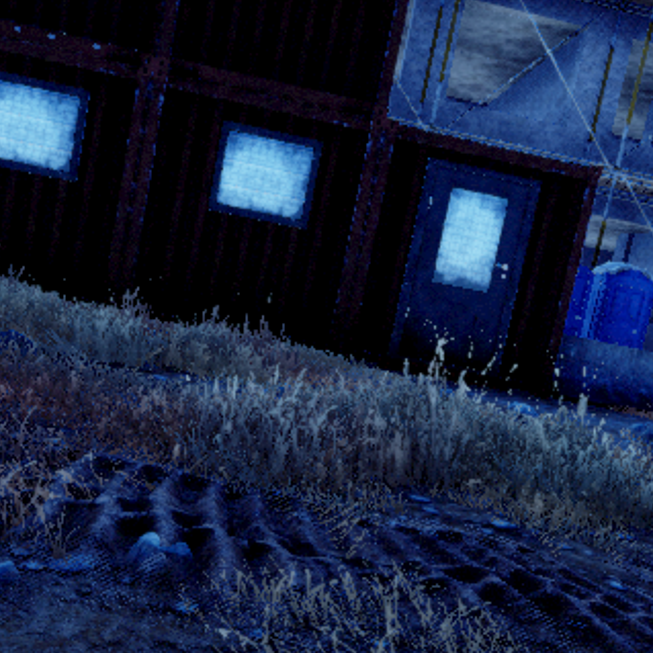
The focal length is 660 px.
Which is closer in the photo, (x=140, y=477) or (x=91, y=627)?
(x=91, y=627)

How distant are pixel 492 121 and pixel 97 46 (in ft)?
35.1

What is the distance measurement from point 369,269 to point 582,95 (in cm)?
1094

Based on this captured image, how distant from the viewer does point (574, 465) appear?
2.82 meters

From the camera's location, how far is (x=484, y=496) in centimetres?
248

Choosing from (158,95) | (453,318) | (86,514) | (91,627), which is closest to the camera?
(91,627)

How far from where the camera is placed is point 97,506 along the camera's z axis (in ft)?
5.26

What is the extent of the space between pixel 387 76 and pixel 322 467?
5.76 metres

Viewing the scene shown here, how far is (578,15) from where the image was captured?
15.5m

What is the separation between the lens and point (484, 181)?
7340 millimetres

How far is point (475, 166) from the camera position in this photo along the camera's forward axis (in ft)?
24.0

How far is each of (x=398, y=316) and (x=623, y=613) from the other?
5.74m

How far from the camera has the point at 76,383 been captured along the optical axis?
9.51 feet

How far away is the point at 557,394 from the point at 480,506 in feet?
18.6

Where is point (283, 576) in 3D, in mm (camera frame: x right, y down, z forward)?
(-98, 560, 1425)

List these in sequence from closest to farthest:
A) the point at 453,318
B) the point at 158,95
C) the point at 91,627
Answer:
the point at 91,627, the point at 158,95, the point at 453,318

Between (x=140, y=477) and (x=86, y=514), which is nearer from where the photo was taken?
(x=86, y=514)

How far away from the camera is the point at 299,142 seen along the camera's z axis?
7.08 m

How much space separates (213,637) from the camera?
119cm

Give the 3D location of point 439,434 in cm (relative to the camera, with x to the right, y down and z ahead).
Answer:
(44, 44, 260)

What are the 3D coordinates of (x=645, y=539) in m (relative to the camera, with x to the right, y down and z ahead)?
(1.20, 0.81, 2.47)

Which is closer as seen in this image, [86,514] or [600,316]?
[86,514]

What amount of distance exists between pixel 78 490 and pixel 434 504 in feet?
4.15
